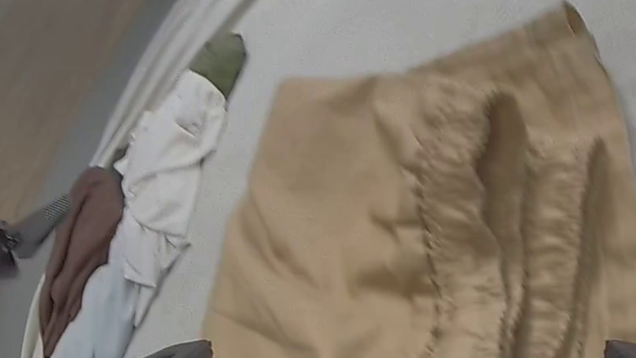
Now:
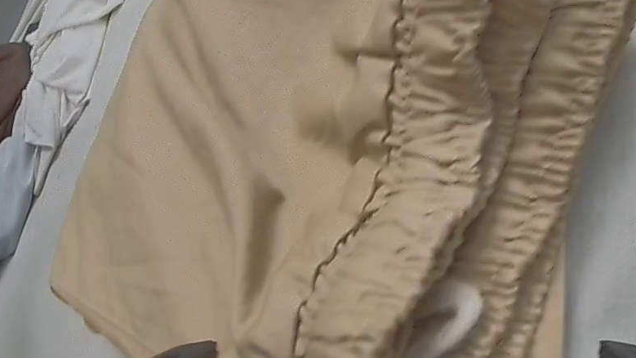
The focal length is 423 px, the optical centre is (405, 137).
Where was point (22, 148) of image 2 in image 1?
[121, 282]
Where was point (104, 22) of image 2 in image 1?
[199, 167]
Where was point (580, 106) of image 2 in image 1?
moved
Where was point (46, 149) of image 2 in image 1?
[146, 287]
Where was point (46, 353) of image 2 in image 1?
out of view
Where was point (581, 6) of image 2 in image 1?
moved
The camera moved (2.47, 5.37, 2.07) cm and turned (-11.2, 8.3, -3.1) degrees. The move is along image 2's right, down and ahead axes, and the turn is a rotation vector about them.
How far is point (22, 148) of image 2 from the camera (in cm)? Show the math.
In image 1: (121, 282)
Lens distortion: too large to triangulate
Depth by eye ≈ 34.9 cm
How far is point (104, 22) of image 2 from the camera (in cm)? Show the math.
In image 1: (199, 167)
Lens distortion: too large to triangulate
Depth by eye ≈ 36.8 cm
